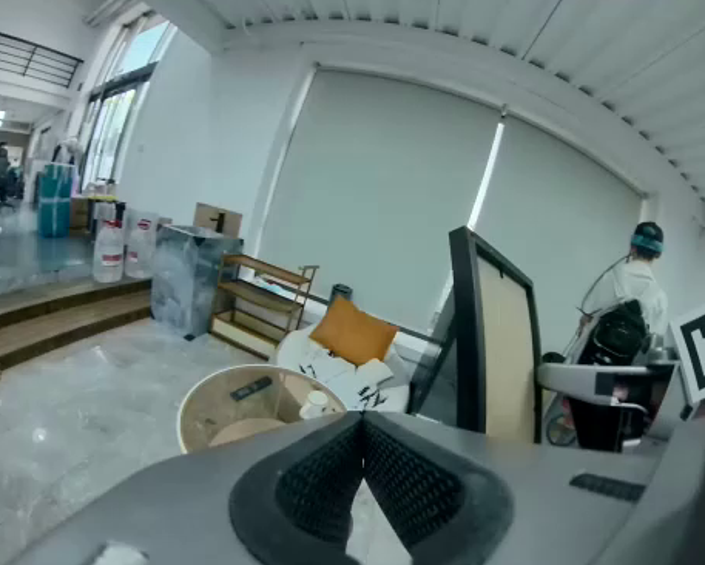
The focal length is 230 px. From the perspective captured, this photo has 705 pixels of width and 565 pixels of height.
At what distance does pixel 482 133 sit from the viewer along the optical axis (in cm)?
165.3

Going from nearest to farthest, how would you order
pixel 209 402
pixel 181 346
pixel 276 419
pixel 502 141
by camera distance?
pixel 209 402 → pixel 276 419 → pixel 181 346 → pixel 502 141

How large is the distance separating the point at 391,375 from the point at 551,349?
1675 mm

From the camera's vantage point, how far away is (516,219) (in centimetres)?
169.5

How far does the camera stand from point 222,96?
5.955ft

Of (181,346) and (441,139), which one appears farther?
(441,139)

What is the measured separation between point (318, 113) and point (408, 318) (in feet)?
6.66

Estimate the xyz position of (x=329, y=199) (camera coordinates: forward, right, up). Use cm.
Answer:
(196.7, -20.0, 71.8)

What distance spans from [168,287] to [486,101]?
118.09 inches

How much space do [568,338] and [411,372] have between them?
1.60 metres

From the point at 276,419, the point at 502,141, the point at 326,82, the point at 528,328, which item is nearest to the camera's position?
the point at 528,328

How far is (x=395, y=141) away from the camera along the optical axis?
1799 millimetres

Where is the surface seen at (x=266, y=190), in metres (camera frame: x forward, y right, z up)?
(1.972, -0.775, 0.833)

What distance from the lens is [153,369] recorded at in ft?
3.75

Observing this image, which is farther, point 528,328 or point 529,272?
point 529,272

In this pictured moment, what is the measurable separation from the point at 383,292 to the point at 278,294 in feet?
2.93

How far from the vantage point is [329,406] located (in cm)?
89.2

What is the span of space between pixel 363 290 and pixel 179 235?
1.51 metres

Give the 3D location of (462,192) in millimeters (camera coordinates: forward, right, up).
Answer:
(1758, 894, 751)

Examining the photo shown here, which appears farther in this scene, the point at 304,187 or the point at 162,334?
the point at 304,187

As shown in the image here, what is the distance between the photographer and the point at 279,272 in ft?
5.55

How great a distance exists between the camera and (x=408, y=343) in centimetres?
184.8

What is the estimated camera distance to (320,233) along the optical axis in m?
2.02
